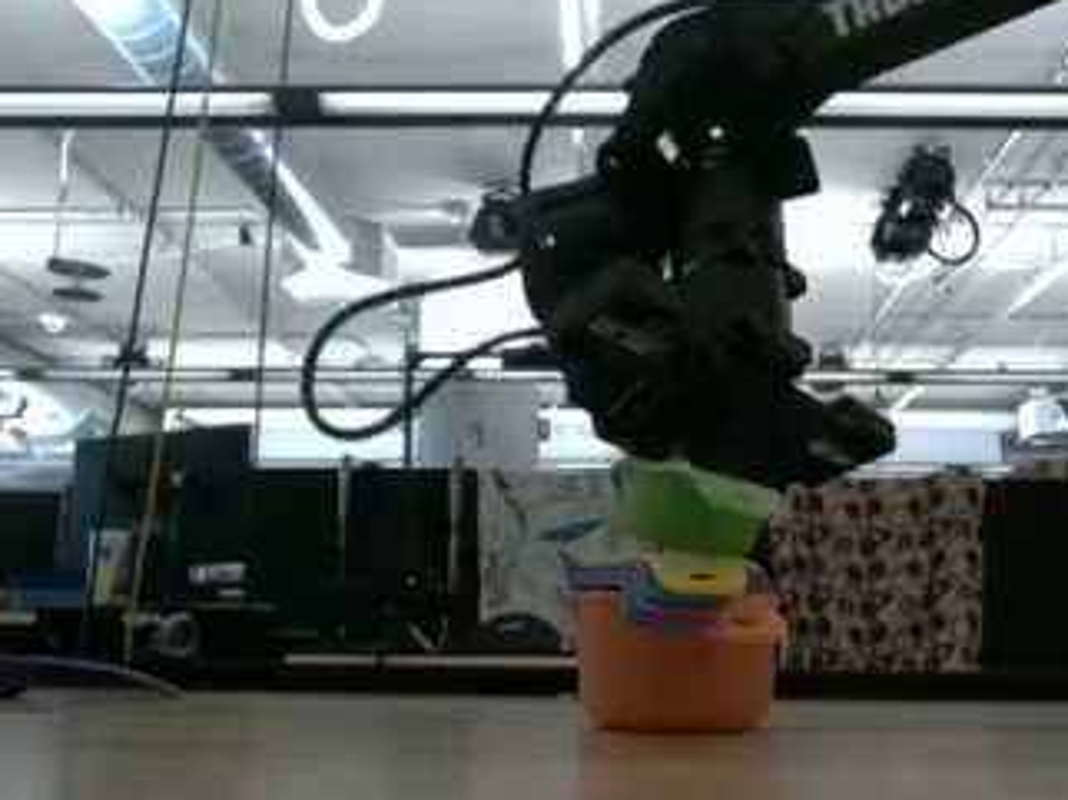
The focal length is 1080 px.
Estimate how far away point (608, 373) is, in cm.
51.5
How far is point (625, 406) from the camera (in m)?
0.525
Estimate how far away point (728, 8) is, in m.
0.517
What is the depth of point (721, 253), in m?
0.491
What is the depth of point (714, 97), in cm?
51.5
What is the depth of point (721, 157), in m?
0.518
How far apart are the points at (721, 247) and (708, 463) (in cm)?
10.3
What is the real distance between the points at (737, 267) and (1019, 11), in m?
0.188
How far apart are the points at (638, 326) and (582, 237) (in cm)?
10.4
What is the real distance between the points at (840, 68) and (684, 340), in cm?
17.1
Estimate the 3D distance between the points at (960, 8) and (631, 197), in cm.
17.3
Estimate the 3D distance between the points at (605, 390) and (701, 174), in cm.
11.3
